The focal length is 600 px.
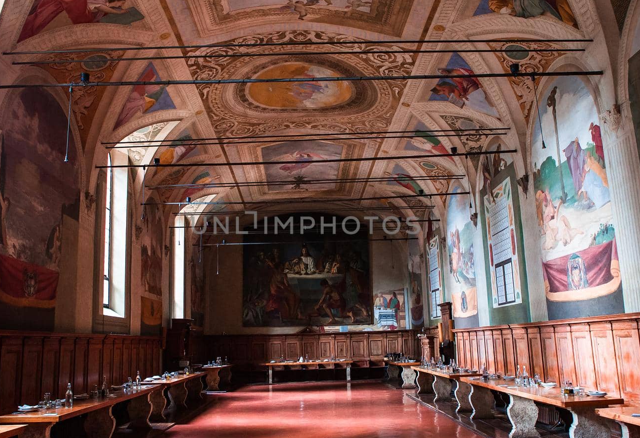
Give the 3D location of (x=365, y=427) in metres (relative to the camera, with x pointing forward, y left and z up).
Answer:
(11.76, -0.89, -4.13)

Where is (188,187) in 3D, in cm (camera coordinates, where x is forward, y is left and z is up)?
(1884, 417, 101)

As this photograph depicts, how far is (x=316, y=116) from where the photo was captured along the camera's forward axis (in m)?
17.1

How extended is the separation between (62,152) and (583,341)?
10.7 meters

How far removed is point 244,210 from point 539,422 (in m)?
17.9

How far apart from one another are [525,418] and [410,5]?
7614 millimetres

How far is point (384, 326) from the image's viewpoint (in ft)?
93.0

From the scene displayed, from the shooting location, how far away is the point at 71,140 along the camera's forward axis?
501 inches

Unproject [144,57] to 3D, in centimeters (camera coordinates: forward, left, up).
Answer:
(1125, 334, 308)

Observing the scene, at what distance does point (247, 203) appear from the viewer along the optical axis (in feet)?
87.3

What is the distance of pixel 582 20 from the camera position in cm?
993

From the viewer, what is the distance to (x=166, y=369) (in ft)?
65.9

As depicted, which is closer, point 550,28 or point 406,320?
point 550,28

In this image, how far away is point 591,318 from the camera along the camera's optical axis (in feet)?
33.7

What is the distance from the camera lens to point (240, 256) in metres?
28.7

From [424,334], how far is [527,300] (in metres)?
12.2

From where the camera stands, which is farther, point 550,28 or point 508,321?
point 508,321

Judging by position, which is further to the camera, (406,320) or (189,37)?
(406,320)

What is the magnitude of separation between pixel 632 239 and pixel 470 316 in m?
10.1

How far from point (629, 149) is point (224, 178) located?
51.3 ft

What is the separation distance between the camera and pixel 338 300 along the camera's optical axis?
28496 mm

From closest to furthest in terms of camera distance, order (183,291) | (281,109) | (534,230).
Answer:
1. (534,230)
2. (281,109)
3. (183,291)

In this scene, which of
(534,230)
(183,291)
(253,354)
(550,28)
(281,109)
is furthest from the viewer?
(253,354)
